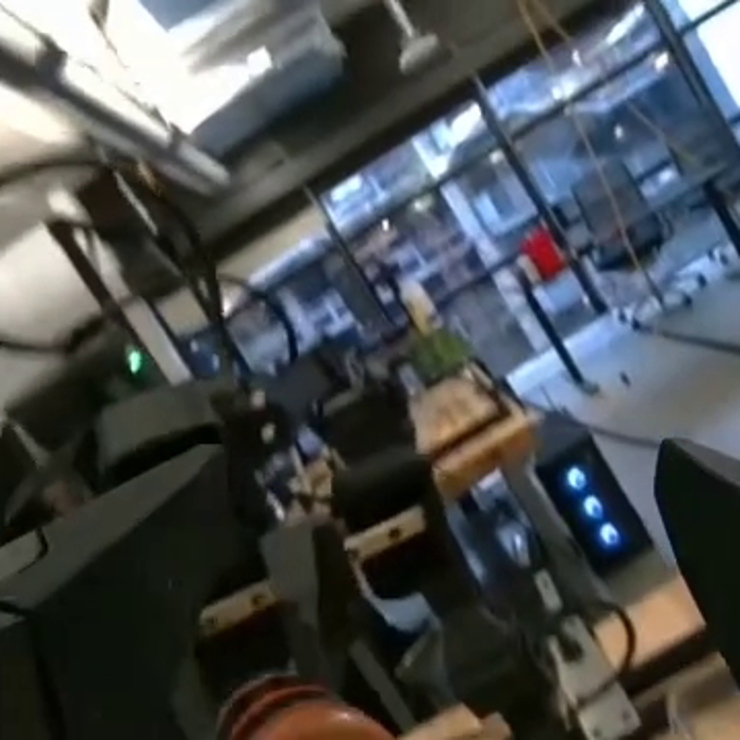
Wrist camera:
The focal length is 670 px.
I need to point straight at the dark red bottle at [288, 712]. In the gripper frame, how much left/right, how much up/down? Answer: left by 4.1 centimetres and down by 10.9 centimetres
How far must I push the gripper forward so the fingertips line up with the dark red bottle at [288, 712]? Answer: about 5.2 centimetres
